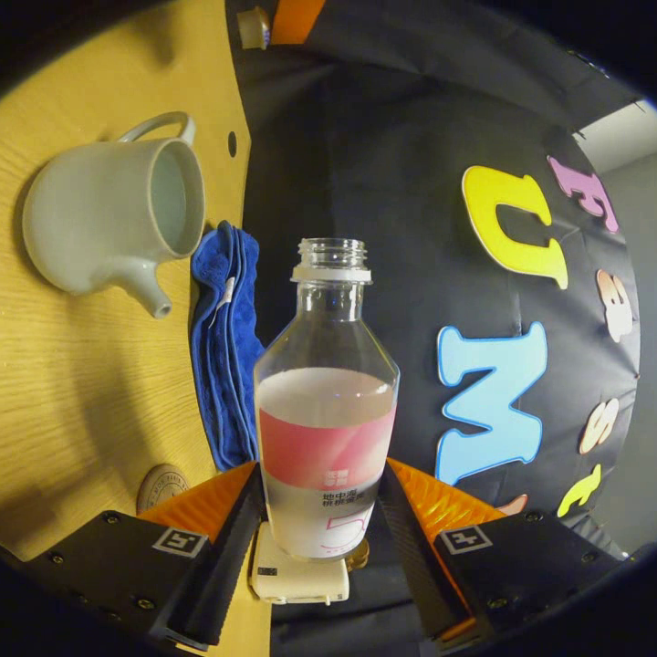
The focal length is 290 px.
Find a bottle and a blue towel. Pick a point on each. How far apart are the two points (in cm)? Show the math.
Bottle: pixel (324, 368), depth ≈ 9.9 cm
Blue towel: pixel (227, 348), depth ≈ 31.0 cm
Difference across the image ≈ 10.3 cm
Depth difference = 31.0 - 9.9 = 21.1 cm
Distance = √(difference across the image² + depth difference²) = √(10.3² + 21.1²) = 23.5 cm
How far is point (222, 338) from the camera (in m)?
0.309
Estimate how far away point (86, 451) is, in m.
0.127
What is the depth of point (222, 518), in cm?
8.4
